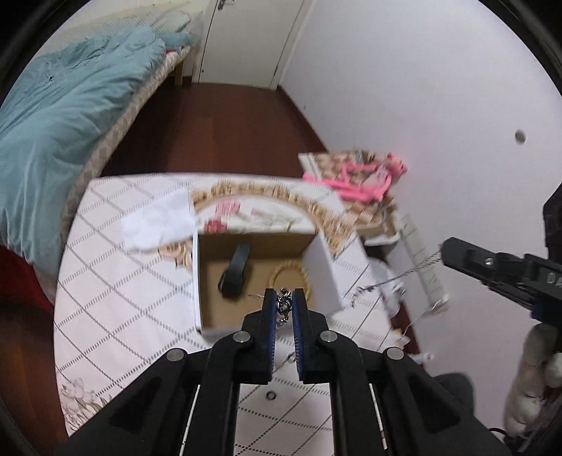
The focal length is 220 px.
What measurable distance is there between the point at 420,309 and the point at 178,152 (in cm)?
143.4

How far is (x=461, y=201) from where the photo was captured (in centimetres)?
56.5

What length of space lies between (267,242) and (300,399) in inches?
9.04

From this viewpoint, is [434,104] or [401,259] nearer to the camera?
[434,104]

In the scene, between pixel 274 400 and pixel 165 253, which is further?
pixel 165 253

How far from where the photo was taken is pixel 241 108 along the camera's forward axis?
4.955 feet

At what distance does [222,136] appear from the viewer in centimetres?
121.3

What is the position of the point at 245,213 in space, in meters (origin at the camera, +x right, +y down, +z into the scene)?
(-0.065, -0.044, 0.377)

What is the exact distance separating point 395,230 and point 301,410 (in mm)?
823

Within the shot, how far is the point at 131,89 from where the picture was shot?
0.438 metres

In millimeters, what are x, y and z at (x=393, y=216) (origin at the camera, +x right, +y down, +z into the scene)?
(495, -95, 862)

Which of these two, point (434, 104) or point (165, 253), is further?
point (434, 104)

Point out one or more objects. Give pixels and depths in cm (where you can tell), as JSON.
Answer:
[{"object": "thin silver necklace", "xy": [397, 279]}, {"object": "small black ring", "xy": [271, 395]}, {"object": "white diamond-patterned table", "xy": [116, 302], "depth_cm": 22.4}, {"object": "chunky silver chain", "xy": [282, 309]}, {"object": "black band", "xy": [234, 274]}, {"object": "beaded wooden bracelet", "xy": [305, 277]}]

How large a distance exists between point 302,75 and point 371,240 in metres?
1.599

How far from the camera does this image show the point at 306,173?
842mm

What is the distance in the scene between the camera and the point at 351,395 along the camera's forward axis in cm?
5.1

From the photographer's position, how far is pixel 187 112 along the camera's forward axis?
50.30 inches

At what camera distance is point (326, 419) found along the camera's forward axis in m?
0.223
